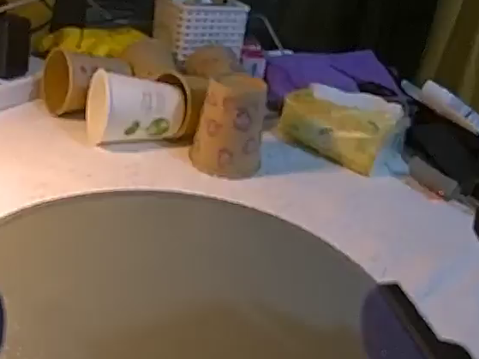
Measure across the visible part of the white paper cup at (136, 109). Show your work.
Actual size ~ 6.1 cm
Endpoints: (136, 78), (136, 141)
Size in pixels = 141 - 78 = 63 px
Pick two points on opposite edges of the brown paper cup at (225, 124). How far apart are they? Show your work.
Actual size ~ 5.8 cm
Endpoints: (200, 122), (262, 129)
Size in pixels = sqrt((262 - 200)**2 + (129 - 122)**2) = 62 px
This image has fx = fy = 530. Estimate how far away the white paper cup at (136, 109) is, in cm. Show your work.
Distance from the camera = focal length * actual size / size in pixels = 530 * 6.1 / 63 = 51.3 cm
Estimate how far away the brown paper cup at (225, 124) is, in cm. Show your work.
Distance from the camera = focal length * actual size / size in pixels = 530 * 5.8 / 62 = 49.6 cm
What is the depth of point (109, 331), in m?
0.290
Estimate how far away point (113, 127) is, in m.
0.487
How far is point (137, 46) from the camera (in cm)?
61.5
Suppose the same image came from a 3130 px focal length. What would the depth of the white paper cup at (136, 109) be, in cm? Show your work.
Distance from the camera = focal length * actual size / size in pixels = 3130 * 6.1 / 63 = 303.1 cm
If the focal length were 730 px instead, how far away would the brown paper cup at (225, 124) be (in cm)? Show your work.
Distance from the camera = focal length * actual size / size in pixels = 730 * 5.8 / 62 = 68.3 cm
